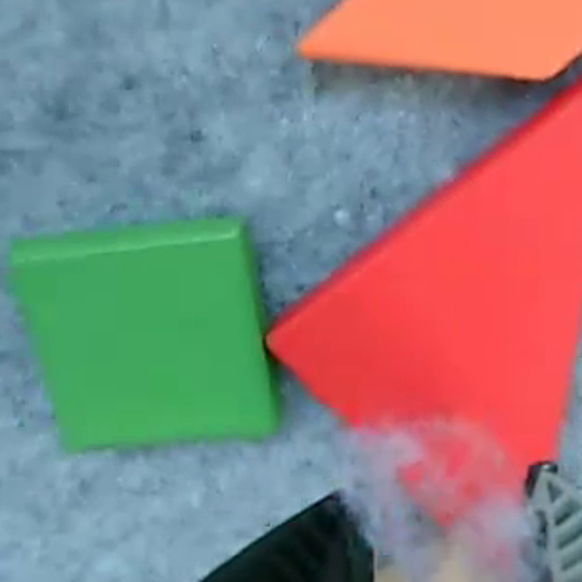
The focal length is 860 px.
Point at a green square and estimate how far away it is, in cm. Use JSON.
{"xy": [146, 334], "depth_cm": 13.1}
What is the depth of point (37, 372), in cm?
14.5
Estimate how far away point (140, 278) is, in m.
0.127
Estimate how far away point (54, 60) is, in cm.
12.2
